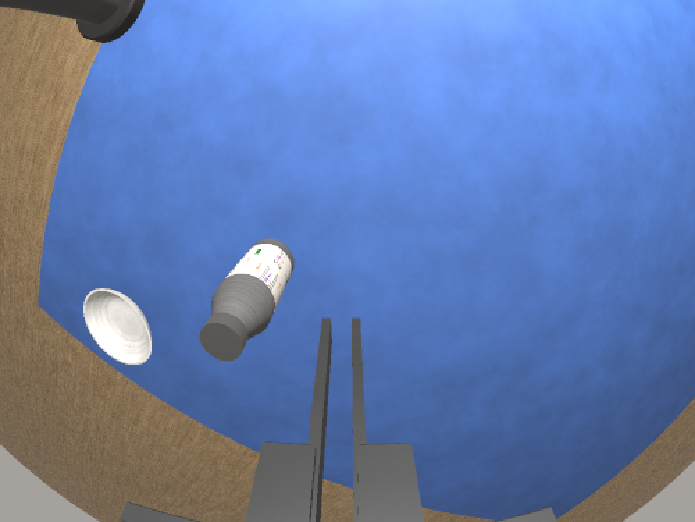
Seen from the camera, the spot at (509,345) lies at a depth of 36.7 cm.
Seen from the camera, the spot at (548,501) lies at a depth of 52.9 cm.
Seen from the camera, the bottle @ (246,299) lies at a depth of 22.8 cm.
